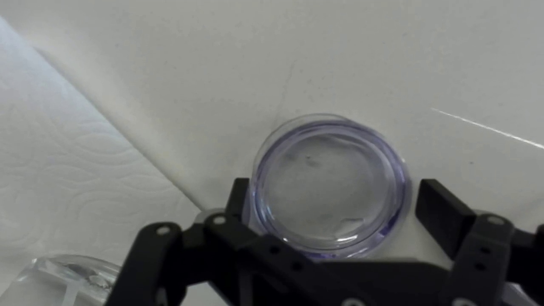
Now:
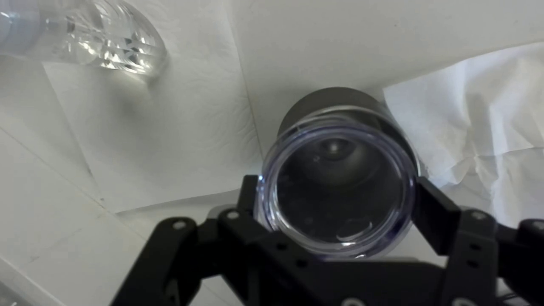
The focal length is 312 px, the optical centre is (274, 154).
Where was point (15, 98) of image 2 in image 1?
out of view
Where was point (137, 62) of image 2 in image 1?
out of view
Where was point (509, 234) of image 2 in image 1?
on the gripper
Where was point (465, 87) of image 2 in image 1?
out of view
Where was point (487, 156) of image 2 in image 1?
out of view
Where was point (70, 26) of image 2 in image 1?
out of view
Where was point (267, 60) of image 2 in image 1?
hidden
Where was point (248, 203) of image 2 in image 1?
on the gripper
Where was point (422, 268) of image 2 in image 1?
on the gripper
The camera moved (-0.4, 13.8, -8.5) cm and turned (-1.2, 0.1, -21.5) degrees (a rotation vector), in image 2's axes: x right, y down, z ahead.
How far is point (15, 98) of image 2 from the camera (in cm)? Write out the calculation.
In image 1: out of view, so can't triangulate
Depth by eye: about 31.5 cm
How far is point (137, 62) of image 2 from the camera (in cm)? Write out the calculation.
In image 1: out of view, so can't triangulate
Depth by eye: about 25.0 cm
